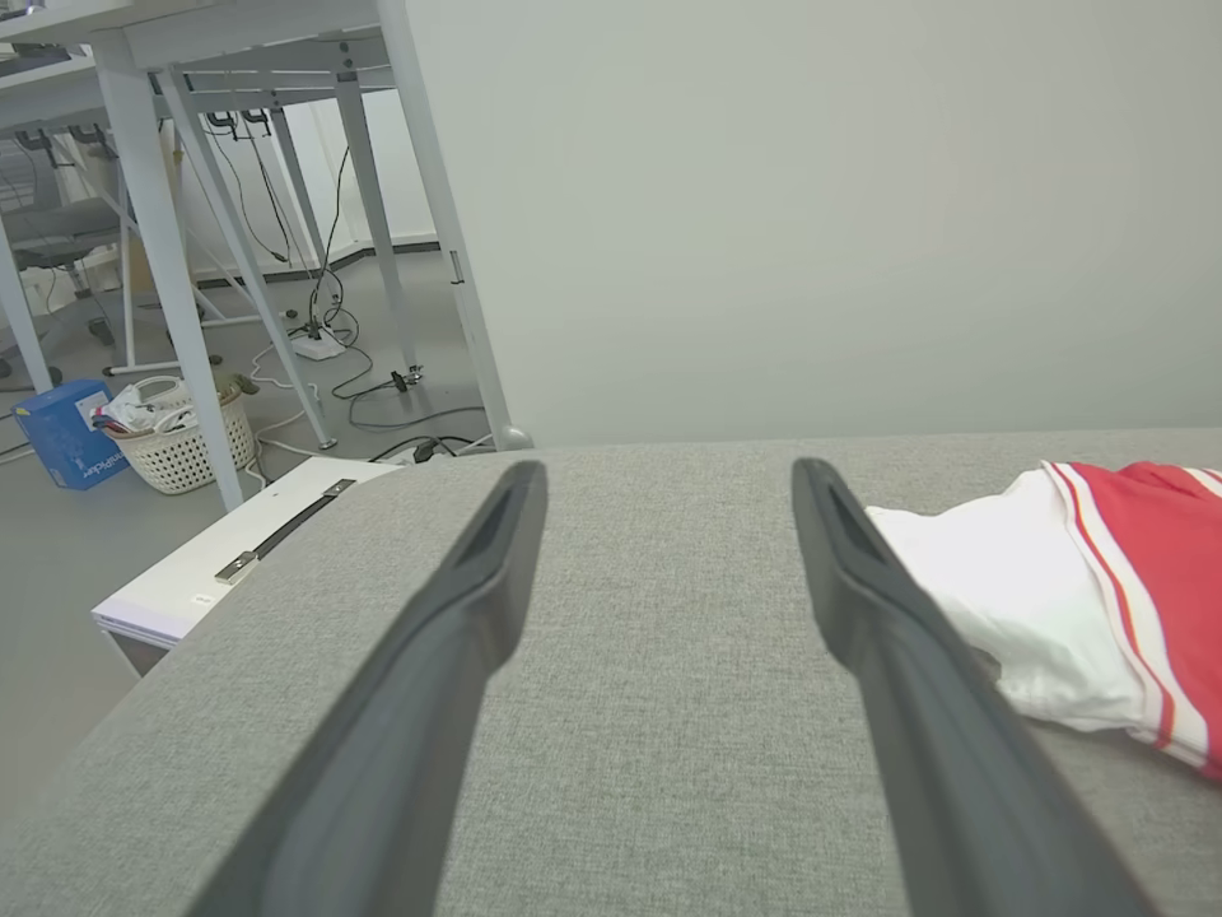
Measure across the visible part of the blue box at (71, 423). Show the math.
Real size ≈ 20.7 cm
Edges: (54, 388), (100, 480)
Size in pixels = √((100 - 54)² + (480 - 388)²) = 103 px
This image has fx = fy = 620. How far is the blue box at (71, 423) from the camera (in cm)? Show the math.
Depth = focal length · real size / size in pixels = 620 · 20.7 / 103 = 124.6 cm
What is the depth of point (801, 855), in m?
0.189
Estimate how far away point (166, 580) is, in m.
0.685
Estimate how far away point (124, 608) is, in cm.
64.8
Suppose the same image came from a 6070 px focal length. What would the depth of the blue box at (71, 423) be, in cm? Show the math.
Depth = focal length · real size / size in pixels = 6070 · 20.7 / 103 = 1219.9 cm
